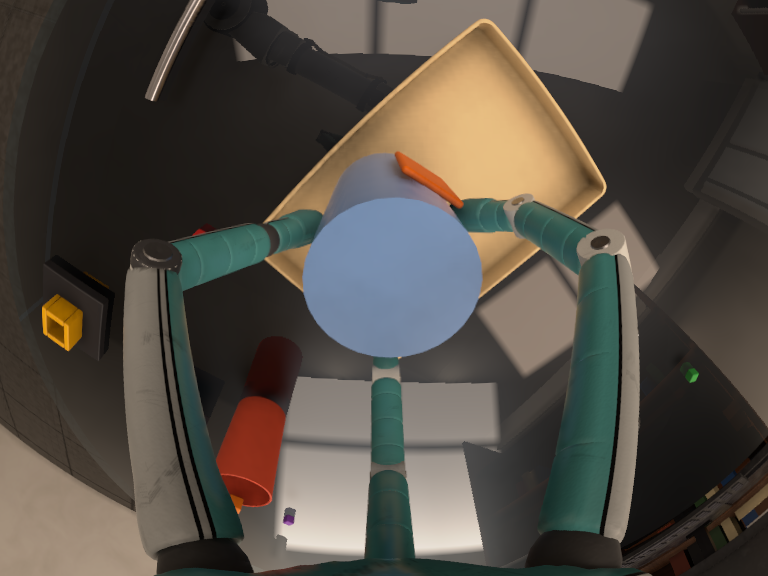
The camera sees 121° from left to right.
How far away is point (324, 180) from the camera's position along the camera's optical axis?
0.801 feet

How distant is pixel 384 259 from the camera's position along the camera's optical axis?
12.2cm

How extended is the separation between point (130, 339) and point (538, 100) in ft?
0.86

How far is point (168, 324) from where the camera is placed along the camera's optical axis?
0.217 ft

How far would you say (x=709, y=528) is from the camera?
1.04m

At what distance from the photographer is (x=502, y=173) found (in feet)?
0.80

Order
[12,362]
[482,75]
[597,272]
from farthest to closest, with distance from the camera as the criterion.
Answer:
1. [12,362]
2. [482,75]
3. [597,272]

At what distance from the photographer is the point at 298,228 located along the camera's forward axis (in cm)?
14.3

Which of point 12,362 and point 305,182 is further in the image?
point 12,362

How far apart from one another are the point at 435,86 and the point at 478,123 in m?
0.04

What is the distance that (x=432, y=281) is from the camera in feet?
0.42

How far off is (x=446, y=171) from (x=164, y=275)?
0.681ft

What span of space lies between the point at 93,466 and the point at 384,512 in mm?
2964

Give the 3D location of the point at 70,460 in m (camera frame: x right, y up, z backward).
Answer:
(-2.390, -1.315, -1.817)

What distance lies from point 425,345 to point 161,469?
0.11 meters

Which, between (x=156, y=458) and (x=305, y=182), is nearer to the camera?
(x=156, y=458)

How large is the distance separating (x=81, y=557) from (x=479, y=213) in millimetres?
3409

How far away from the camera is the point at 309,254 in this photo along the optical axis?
0.12 metres

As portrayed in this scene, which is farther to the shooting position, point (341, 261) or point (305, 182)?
point (305, 182)

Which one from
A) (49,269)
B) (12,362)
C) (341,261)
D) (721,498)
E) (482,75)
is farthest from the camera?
(12,362)

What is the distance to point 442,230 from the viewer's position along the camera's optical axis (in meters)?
0.12

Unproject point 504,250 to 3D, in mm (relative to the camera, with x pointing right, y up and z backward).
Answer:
(94, 29, -272)

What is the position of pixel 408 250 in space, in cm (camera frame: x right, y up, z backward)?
(0.8, 1.3, -12.1)
